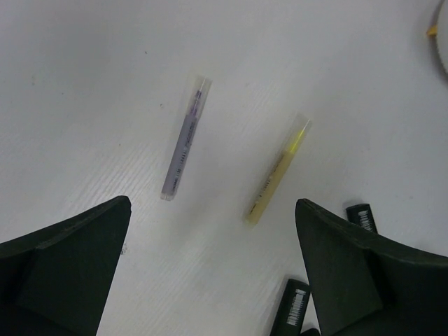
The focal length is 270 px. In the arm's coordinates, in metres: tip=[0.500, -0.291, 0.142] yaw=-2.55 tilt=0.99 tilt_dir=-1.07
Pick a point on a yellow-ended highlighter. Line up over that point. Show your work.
Yellow-ended highlighter: at (301, 126)
Spot straight below the gripper: (200, 201)
Offset right in the picture ≈ 0.098 m
Offset up in the picture ≈ 0.075 m
Picture right, in the arm's axes = (cos(yaw), sin(yaw)) = (cos(-2.55), sin(-2.55)) = (-0.830, -0.558)
Picture up, in the arm's axes = (-sin(yaw), cos(yaw)) = (0.558, -0.830)
Move = offset right · picture right + offset up · picture up = 0.098 · (-0.830, -0.558) + 0.075 · (0.558, -0.830) = (-0.039, -0.117) m
Target = tip + move = (0.500, -0.291) + (-0.039, -0.117) = (0.461, -0.408) m
Distance to move = √((-0.039)² + (-0.117)²) = 0.123 m
Lined up before the move (within 0.02 m)? 0.123 ≥ 0.02, so no
